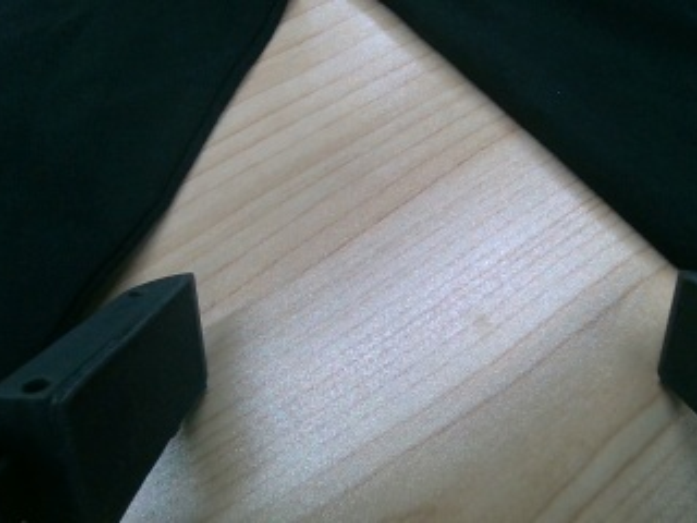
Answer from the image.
Input: How far apart, point to point, are the surface at (208, 288) and the surface at (545, 181) (millimeters)? Use a full sentence.
Output: The distance from the surface at (208, 288) to the surface at (545, 181) is 85 millimetres.
Input: Can you tell how far the surface at (70, 138) is from the camera (millimeters)? Use a full sentence.
Output: The surface at (70, 138) has a depth from the camera of 128 millimetres.
Input: Find the depth of the surface at (488, 25). [millimeters] Use a full sentence.
Output: Seen from the camera, the surface at (488, 25) lies at a depth of 137 millimetres.
Input: Quick one: depth of the surface at (545, 181) (millimeters)? Use a full sentence.
Output: In this image, the depth of the surface at (545, 181) is roughly 115 millimetres.
